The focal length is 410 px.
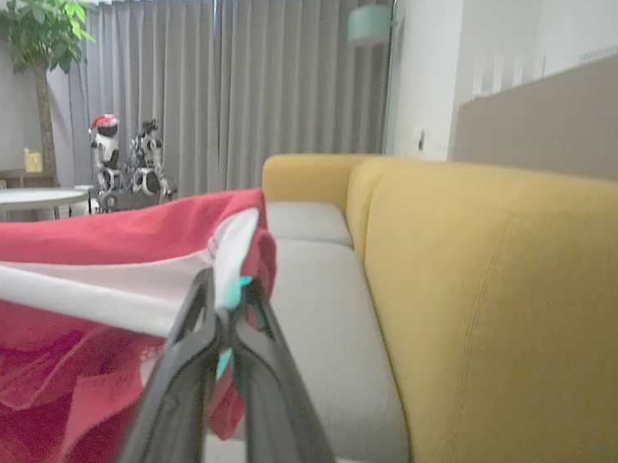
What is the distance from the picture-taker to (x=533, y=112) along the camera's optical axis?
3.748 feet

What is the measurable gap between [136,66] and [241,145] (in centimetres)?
125.0

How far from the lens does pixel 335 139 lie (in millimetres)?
3738

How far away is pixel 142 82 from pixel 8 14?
120.8 cm

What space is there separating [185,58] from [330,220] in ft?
8.018

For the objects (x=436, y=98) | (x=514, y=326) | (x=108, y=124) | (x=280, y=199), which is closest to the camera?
(x=514, y=326)

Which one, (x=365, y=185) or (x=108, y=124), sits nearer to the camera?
(x=365, y=185)

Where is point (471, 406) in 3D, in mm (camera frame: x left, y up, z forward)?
(-197, -217, 545)

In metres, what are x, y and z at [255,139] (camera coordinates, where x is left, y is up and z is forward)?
(0.495, 0.846, 3.761)

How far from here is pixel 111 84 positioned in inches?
144.74

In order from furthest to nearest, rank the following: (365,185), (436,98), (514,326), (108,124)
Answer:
(108,124), (436,98), (365,185), (514,326)

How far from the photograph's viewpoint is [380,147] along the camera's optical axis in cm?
373.2

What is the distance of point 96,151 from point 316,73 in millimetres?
2077

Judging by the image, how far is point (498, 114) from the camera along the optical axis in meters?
1.365

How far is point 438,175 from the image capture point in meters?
0.903

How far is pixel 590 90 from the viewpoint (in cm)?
89.8

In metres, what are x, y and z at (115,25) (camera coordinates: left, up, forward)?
(1.798, 1.956, 3.608)

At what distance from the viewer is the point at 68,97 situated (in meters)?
3.607

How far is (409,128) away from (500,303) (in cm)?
224.1

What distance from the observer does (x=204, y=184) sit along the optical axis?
3.819 m

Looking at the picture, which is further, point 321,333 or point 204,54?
point 204,54

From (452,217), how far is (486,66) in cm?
132.6

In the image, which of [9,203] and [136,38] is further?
[136,38]
